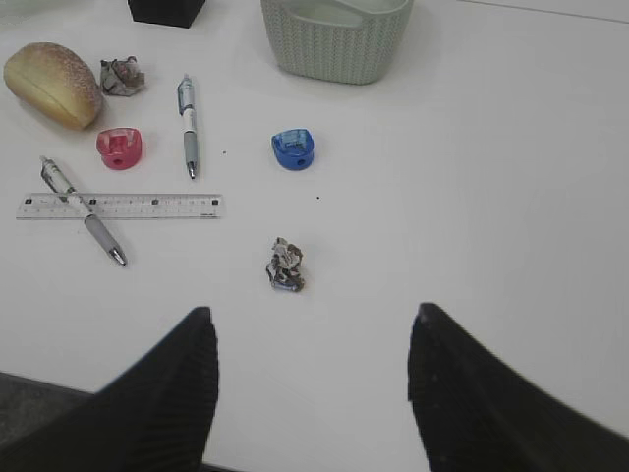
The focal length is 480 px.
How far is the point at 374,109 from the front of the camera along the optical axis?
0.506 metres

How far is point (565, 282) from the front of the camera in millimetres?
387

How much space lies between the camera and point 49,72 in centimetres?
43.3

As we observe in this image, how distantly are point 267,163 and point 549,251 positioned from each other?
25.8cm

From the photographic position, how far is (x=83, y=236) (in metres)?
0.398

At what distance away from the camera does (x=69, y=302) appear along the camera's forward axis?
36.3cm

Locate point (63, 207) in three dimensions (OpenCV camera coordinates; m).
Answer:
(-0.211, -0.008, 0.406)

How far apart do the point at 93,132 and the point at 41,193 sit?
0.083m

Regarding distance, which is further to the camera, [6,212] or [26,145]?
[26,145]

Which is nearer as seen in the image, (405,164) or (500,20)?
(405,164)

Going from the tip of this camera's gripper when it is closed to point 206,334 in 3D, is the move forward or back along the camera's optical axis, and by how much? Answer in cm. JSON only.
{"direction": "back", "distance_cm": 1.9}

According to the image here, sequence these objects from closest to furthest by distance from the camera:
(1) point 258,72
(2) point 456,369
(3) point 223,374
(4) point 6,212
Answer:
(2) point 456,369 → (3) point 223,374 → (4) point 6,212 → (1) point 258,72

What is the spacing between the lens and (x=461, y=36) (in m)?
0.588

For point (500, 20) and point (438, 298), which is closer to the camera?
point (438, 298)

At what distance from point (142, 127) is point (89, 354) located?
0.758 feet

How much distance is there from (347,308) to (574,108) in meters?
0.342

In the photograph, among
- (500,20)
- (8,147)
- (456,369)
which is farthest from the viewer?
(500,20)

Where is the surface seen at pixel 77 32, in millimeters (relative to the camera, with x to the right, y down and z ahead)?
(-281, -217, 572)

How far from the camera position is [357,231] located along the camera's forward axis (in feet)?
1.349

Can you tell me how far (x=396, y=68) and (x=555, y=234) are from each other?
0.254 meters

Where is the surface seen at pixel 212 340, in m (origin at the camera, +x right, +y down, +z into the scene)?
(-0.023, 0.027, 0.107)

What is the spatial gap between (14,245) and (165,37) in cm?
30.2

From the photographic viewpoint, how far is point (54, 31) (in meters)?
0.572

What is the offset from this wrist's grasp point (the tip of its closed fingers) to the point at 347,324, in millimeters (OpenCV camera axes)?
(24, 55, 239)

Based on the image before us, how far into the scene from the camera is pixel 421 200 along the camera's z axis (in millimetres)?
434

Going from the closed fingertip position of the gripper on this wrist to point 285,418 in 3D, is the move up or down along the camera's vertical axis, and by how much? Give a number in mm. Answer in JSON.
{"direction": "down", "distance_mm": 107}

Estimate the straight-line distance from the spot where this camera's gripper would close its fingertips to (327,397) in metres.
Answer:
0.229
